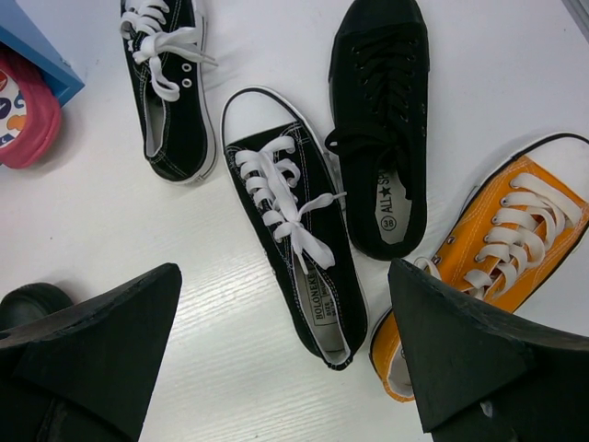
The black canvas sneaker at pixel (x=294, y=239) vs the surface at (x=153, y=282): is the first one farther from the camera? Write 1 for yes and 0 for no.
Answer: 1
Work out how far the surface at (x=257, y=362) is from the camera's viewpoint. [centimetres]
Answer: 32.9 centimetres.
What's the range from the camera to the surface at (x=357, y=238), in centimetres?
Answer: 29.6 centimetres.
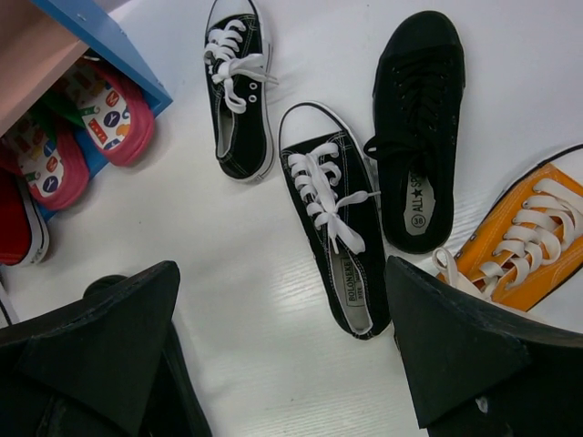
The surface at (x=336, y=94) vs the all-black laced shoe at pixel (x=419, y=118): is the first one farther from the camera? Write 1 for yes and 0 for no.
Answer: 1
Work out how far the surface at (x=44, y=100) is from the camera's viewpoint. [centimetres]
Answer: 48.1 centimetres.
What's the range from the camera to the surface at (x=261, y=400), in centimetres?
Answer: 37.6 centimetres.
